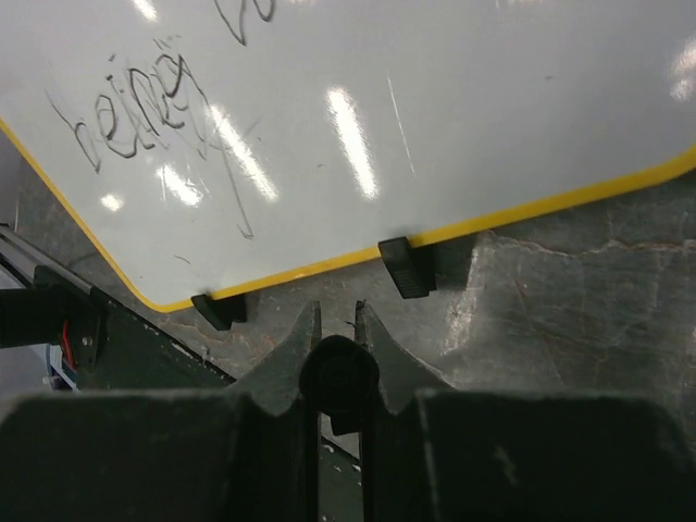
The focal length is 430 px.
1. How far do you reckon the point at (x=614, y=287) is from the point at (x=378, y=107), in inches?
4.6
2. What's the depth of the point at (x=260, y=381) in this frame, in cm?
8.4
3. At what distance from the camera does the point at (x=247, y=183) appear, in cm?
21.1
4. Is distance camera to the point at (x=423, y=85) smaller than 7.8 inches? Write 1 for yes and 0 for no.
1
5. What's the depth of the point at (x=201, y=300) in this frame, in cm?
27.8
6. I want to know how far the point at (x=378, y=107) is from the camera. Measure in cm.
16.3
